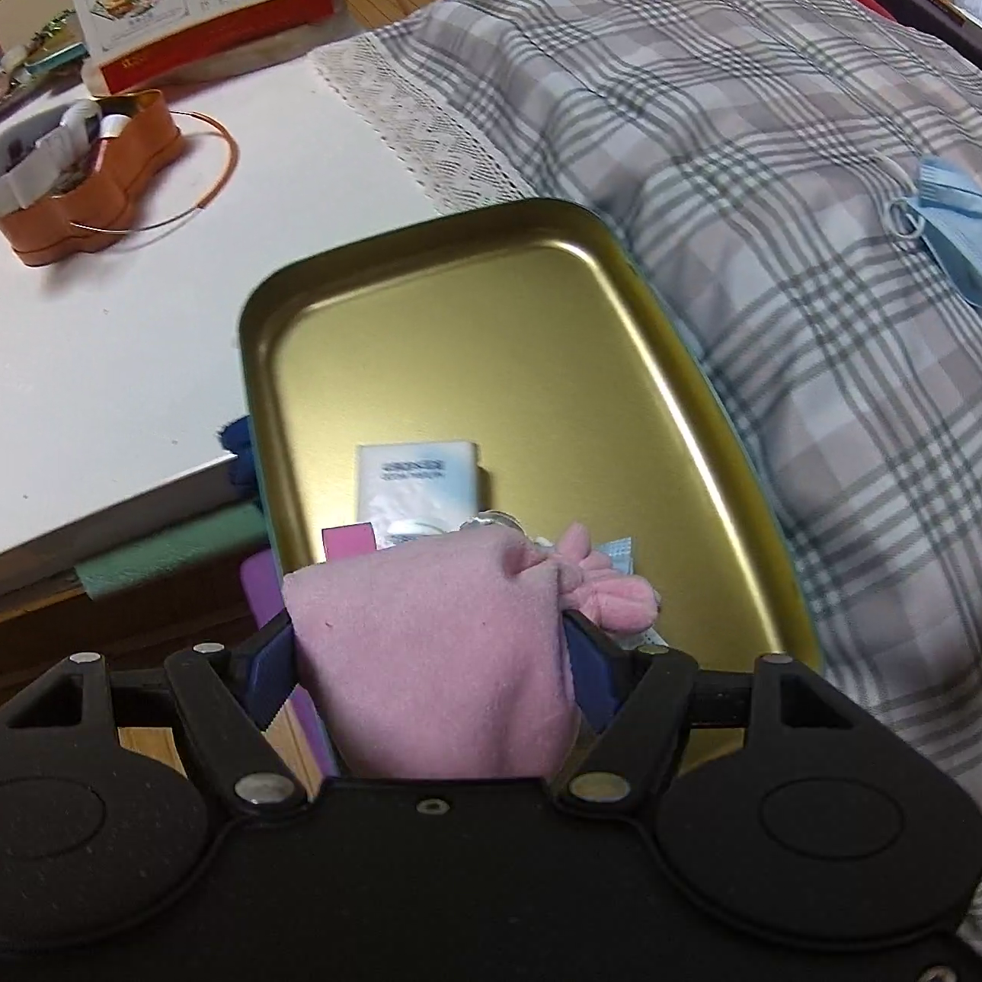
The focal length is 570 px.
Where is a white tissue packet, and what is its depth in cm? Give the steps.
Position in the image: (419, 479)
Endpoints: (358, 497), (478, 490)
Size in pixels = √((478 − 358)² + (497 − 490)²) = 120 px
Actual size ≈ 4.8 cm
Distance = focal length × actual size / size in pixels = 570 × 4.8 / 120 = 22.8 cm
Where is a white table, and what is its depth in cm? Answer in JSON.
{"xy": [124, 334], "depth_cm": 31.9}
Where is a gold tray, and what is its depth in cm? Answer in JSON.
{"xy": [582, 244], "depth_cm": 28.6}
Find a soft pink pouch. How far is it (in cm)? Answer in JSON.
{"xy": [430, 663], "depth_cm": 11.6}
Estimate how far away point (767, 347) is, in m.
0.21
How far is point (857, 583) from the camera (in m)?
0.19
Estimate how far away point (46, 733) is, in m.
0.06
